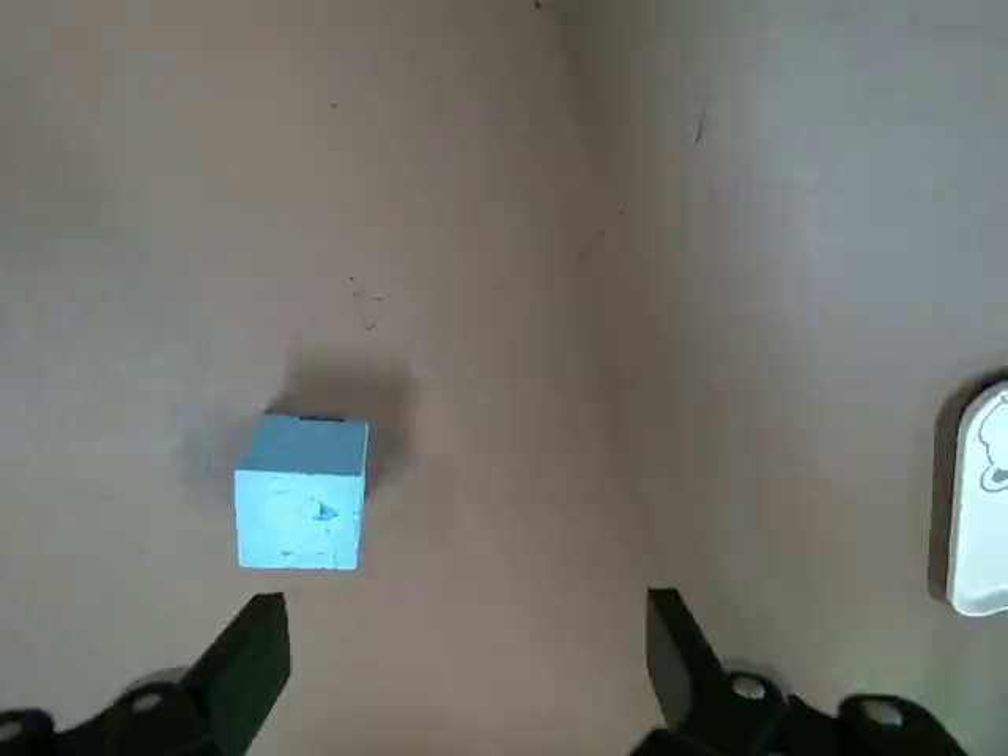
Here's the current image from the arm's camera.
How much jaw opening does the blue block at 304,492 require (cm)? 6.4 centimeters.
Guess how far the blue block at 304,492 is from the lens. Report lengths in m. 0.309 meters.
